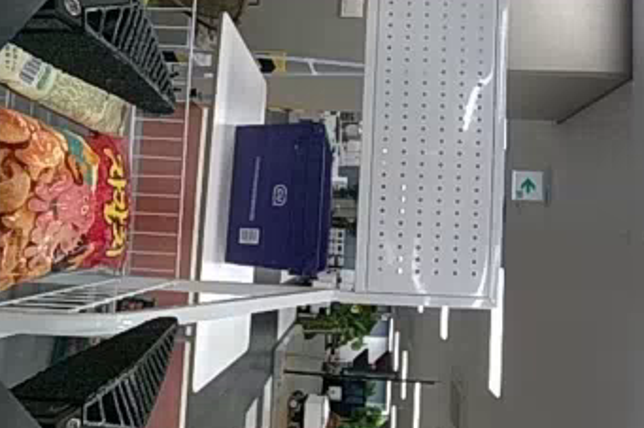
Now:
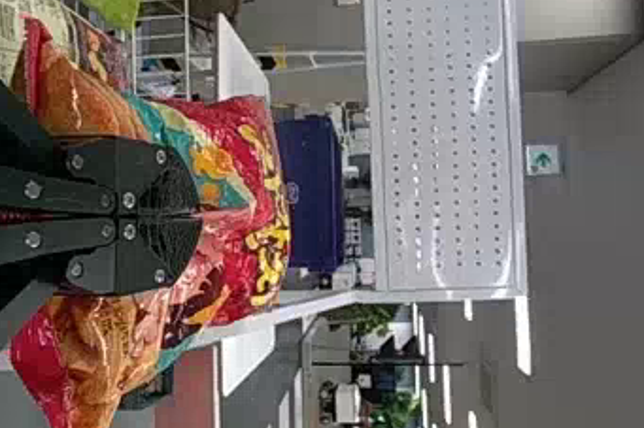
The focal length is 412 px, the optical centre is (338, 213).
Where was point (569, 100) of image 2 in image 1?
[558, 131]
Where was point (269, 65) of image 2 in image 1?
[268, 67]
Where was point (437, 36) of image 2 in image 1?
[433, 53]
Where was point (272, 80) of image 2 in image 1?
[271, 82]
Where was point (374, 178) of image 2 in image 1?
[362, 183]
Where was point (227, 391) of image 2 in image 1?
[196, 388]
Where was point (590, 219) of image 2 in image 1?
[568, 248]
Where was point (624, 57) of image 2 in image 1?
[611, 94]
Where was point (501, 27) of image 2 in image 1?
[494, 49]
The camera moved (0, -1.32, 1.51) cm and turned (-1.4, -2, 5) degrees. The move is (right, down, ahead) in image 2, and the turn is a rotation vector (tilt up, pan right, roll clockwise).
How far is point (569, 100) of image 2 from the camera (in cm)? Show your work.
Same point in image 1: (558, 131)
Lens distortion: small
Corrected for the turn = (558, 131) rotated by (1.4, 2, -5) degrees = (569, 99)
Disparity in y = 99 − 100 = -1 px, too small to triangulate
Estimated depth ≈ 293.0 cm
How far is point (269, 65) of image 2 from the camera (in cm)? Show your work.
Same point in image 1: (268, 67)
Lens distortion: small
Corrected for the turn = (268, 67) rotated by (1.4, 2, -5) degrees = (269, 63)
Disparity in y = 63 − 65 = -2 px, too small to triangulate
Estimated depth ≈ 234.3 cm
